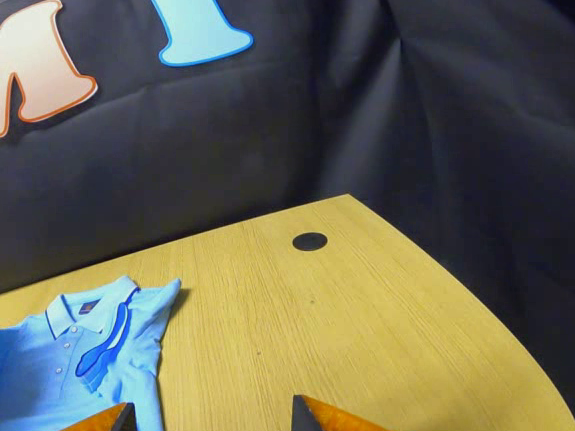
Find the depth of the point at x=165, y=382. Use a full sentence.
By my estimate, the point at x=165, y=382 is 260 millimetres from the camera.
Find the depth of the point at x=187, y=326. Use a full sentence.
By my estimate, the point at x=187, y=326 is 342 millimetres from the camera.
Find the depth of the point at x=10, y=271. Use a full sentence.
By my estimate, the point at x=10, y=271 is 459 millimetres from the camera.
Find the depth of the point at x=205, y=32. Use a full sentence.
By my estimate, the point at x=205, y=32 is 468 millimetres from the camera.
Find the depth of the point at x=109, y=292. Use a full sentence.
By my estimate, the point at x=109, y=292 is 405 millimetres from the camera.
Find the depth of the point at x=339, y=85. Use a full sentence.
By my estimate, the point at x=339, y=85 is 613 millimetres from the camera.
At what distance from the camera does the point at x=232, y=68 appear? Use a full sentence.
By my estimate, the point at x=232, y=68 is 510 millimetres from the camera.
Checking: how far is the point at x=187, y=326 from the point at x=205, y=32? Use a full sentence.
From the point at x=187, y=326 to the point at x=205, y=32 it is 540 millimetres.
